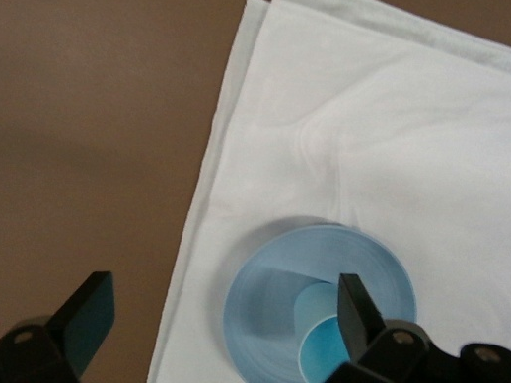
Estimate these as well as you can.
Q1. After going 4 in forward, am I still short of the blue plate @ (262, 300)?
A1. yes

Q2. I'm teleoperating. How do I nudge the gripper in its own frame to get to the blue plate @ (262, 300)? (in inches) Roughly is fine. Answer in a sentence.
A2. The fingertips will meet the blue plate @ (262, 300) after a gripper-frame move of 1 in to the right, 4 in down and 9 in forward.

